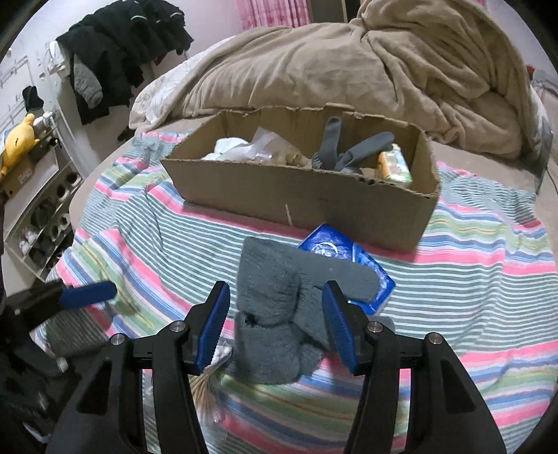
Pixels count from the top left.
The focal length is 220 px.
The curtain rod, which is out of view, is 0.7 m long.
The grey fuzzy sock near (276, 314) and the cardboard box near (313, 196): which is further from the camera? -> Farther: the cardboard box
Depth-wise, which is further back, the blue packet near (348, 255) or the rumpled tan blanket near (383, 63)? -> The rumpled tan blanket lies farther out.
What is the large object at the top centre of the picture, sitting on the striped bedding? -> It is an open cardboard box with a few things inside.
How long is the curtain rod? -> The curtain rod is 0.7 m long.
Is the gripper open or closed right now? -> It is open.
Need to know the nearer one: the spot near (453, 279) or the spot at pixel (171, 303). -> The spot near (453, 279) is nearer.
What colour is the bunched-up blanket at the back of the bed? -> The bunched-up blanket is tan.
